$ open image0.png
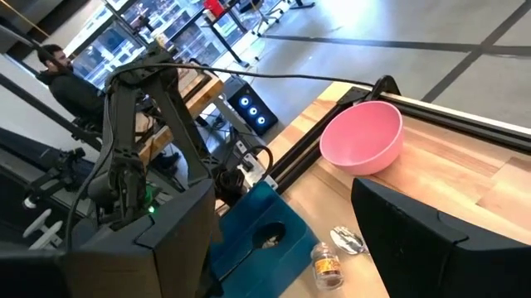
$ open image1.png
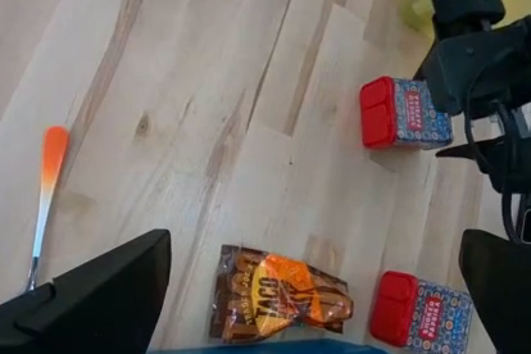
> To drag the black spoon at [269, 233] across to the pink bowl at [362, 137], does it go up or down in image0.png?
up
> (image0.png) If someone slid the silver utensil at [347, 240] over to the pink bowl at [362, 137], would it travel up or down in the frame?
up
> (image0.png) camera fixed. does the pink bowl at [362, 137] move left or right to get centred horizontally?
left
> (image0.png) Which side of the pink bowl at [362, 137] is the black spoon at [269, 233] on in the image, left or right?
left
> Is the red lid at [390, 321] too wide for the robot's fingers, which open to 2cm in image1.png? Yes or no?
yes
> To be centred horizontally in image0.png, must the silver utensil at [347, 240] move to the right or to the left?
left
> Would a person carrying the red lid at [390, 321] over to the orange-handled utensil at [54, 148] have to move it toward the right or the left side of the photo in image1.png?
left
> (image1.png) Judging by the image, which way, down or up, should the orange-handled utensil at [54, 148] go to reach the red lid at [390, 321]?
down
